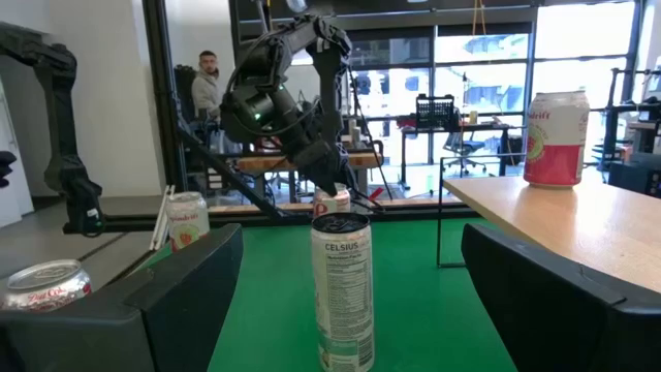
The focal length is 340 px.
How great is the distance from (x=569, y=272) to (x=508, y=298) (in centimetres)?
1.8

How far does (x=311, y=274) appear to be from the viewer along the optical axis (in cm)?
58.6

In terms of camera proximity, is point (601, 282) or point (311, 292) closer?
point (601, 282)

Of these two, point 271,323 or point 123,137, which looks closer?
point 271,323

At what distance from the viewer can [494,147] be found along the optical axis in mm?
3913

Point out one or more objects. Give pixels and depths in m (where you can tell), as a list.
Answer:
- tall slim can (342, 290): 0.278 m
- person (209, 83)

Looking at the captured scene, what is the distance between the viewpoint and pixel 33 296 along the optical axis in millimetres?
298

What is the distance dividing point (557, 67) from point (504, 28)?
827 mm

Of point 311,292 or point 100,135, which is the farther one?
point 100,135

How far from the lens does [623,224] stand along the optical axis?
1.004 ft

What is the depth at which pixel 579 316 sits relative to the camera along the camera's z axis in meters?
0.065

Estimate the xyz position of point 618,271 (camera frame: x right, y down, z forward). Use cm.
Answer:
(19.5, 5.8, 22.3)

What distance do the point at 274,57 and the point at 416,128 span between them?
3.622m

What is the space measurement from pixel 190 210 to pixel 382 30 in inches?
168.01

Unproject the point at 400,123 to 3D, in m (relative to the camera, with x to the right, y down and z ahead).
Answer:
(0.857, -0.740, 4.026)

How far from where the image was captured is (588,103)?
396mm

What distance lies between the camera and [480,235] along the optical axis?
9.8cm

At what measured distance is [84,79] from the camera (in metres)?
3.568
